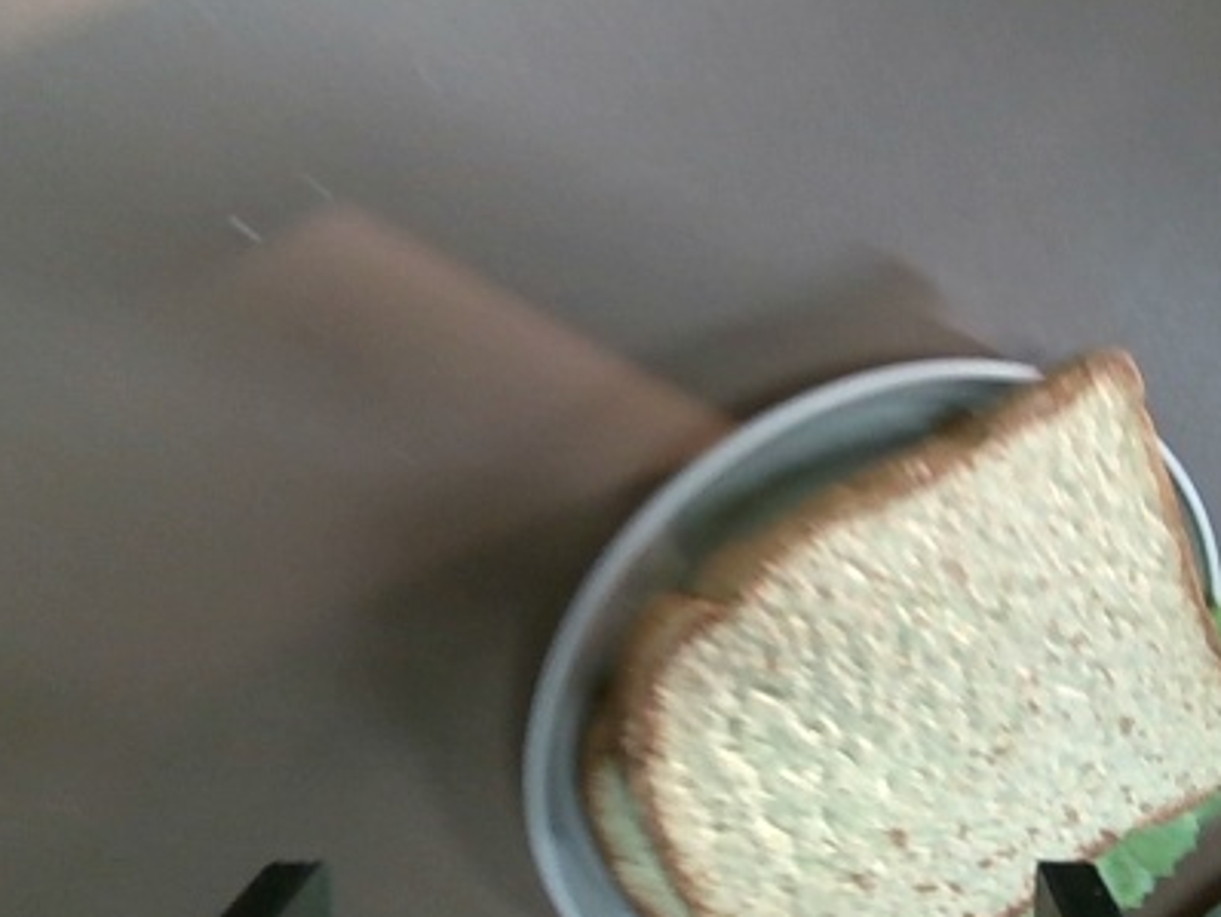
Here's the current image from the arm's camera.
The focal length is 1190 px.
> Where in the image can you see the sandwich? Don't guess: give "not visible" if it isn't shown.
(931, 716)
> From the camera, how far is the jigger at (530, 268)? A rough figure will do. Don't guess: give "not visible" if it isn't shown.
not visible
